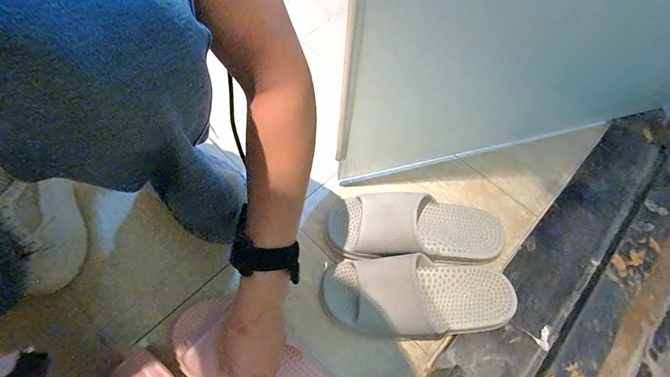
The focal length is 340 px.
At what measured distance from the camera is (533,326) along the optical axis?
1.558 ft

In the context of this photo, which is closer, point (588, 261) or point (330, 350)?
point (330, 350)

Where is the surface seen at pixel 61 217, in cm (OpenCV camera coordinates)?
(-39.1, 4.1, 48.5)

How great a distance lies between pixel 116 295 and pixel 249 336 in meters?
0.294

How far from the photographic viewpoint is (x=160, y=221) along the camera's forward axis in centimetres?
53.5

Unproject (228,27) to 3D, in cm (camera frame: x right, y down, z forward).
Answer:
(-7.6, -11.5, 24.2)

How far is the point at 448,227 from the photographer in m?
0.530

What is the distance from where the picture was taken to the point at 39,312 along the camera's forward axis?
428 millimetres

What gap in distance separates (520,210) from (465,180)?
0.100 meters

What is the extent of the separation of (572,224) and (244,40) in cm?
56.5

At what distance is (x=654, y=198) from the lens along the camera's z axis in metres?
0.549

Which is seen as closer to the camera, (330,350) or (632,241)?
(330,350)

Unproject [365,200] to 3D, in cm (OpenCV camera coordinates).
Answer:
(4.7, 1.8, 52.7)

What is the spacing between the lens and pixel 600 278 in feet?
1.617

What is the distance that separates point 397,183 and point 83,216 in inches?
19.70

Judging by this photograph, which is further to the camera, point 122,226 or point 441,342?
point 122,226

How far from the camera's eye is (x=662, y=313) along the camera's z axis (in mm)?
497

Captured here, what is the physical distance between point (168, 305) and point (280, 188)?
0.334 m

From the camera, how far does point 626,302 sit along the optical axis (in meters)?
0.469

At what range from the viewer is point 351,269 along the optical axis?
1.604ft

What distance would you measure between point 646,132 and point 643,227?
0.739ft
